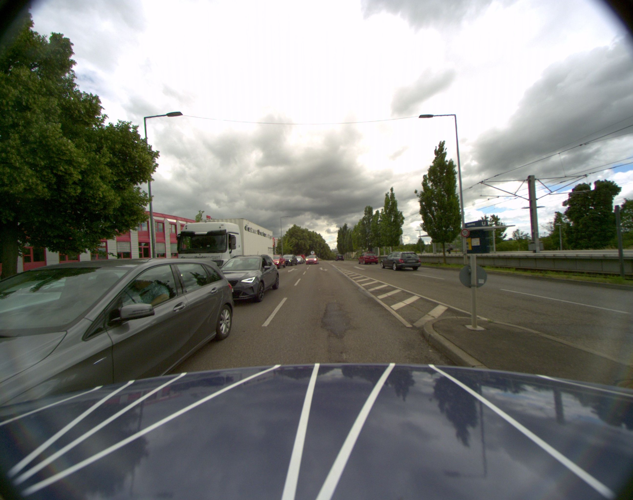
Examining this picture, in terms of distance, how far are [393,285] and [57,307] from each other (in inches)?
396

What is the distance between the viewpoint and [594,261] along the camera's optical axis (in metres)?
13.1

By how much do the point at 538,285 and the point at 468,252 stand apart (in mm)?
18823

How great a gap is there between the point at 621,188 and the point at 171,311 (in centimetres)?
5334

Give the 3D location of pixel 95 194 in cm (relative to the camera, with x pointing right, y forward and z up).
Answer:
(-846, 847, 219)

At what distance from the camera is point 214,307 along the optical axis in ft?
12.2

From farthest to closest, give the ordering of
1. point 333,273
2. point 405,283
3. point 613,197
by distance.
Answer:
point 613,197 > point 333,273 > point 405,283

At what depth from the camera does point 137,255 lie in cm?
2719

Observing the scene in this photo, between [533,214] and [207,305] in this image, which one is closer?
[207,305]

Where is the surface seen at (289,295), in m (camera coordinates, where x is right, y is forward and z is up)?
(-1.12, 8.75, -1.71)

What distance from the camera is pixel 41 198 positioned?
23.6ft

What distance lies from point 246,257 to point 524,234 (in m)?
40.7

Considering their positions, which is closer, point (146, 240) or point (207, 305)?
point (207, 305)

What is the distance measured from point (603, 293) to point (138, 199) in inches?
811

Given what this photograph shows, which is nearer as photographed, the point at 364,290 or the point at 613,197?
the point at 364,290

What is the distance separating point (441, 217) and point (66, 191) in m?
21.3

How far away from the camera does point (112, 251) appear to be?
82.5 ft

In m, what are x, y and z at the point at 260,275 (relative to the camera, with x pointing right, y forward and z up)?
(-1.95, 7.58, -0.78)

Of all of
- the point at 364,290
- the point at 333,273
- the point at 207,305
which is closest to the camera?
the point at 207,305

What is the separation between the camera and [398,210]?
29468mm

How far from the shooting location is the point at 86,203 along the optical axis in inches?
340

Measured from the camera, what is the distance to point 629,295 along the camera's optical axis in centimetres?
692

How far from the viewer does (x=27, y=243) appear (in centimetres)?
988
